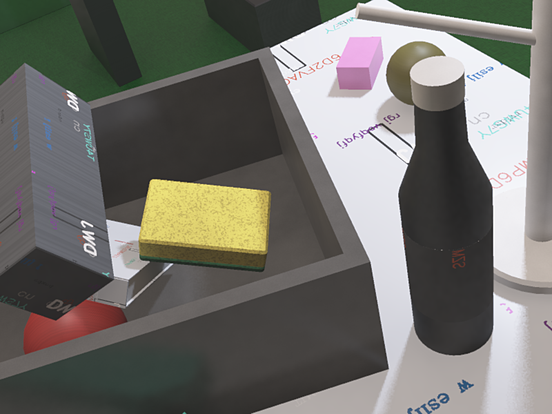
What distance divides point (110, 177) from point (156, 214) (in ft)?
0.557

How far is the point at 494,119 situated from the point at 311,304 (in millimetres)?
355

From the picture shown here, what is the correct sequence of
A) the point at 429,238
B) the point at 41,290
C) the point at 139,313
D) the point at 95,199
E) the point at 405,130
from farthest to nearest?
the point at 405,130
the point at 139,313
the point at 95,199
the point at 41,290
the point at 429,238

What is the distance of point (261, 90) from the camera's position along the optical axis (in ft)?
2.286

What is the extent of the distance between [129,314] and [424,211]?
0.300m

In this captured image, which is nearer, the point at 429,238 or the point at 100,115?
the point at 429,238

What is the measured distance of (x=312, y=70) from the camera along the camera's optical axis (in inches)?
34.01

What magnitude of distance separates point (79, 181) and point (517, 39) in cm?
32.7

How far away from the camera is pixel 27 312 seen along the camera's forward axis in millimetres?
658

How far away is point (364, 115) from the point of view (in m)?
0.776

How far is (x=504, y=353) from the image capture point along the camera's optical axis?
529mm

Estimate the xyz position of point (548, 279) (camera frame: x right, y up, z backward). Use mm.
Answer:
(209, -55, -553)

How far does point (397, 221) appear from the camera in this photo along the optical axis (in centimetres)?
65.1

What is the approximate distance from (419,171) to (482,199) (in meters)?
0.044

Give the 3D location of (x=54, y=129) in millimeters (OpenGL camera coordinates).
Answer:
(-171, 60, -557)

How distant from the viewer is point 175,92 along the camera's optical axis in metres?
0.678

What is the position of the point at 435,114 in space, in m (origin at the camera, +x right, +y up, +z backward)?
(0.090, 0.053, -0.409)

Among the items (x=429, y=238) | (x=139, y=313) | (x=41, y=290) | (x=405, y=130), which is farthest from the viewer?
(x=405, y=130)

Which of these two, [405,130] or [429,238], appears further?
[405,130]

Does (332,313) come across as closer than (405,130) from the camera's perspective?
Yes

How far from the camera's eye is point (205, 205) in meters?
0.582

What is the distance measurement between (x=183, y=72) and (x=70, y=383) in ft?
6.693

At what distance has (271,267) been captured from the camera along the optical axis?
637 mm
